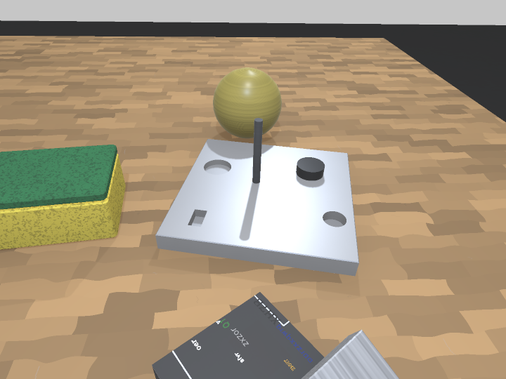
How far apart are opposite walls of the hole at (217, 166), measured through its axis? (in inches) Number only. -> 0.9
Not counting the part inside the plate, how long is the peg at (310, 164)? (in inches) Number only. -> 0.3
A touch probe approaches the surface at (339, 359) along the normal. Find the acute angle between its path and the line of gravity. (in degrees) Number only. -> 22
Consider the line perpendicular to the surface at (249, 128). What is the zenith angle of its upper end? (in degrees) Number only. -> 72
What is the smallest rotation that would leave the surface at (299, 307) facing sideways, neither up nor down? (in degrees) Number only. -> 90
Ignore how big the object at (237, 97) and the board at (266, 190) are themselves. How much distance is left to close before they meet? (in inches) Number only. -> 0.4
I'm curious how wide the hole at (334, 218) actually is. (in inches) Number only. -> 0.6
